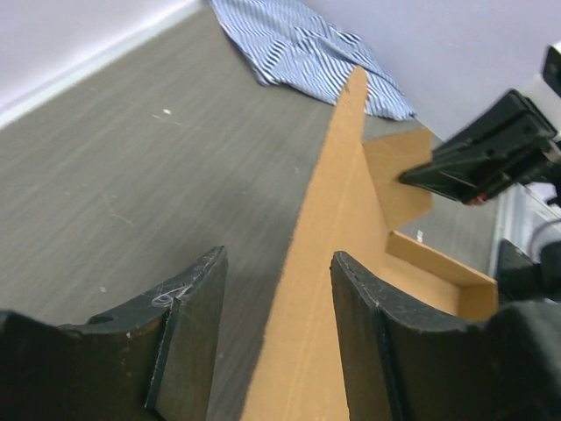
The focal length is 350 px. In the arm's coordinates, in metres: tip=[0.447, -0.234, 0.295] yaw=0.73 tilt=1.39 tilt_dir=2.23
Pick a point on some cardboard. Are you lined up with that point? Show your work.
Cardboard: pixel (355, 202)
Where the gripper would land, going straight down: (182, 336)
Offset right in the picture ≈ 0.103 m
Offset up in the picture ≈ 0.089 m
Picture right, in the arm's axes = (cos(yaw), sin(yaw)) = (cos(0.73), sin(0.73)) = (0.745, 0.667)
Picture up, in the arm's axes = (-sin(yaw), cos(yaw)) = (-0.667, 0.745)
Move = offset right × picture right + offset up × picture up = 0.103 × (0.745, 0.667) + 0.089 × (-0.667, 0.745) = (0.017, 0.135) m
Goal = tip + move = (0.447, -0.234) + (0.017, 0.135) = (0.464, -0.099) m
Length of the move = √(0.017² + 0.135²) = 0.136 m
Lined up (within 0.02 m)? 0.136 ≥ 0.02, so no
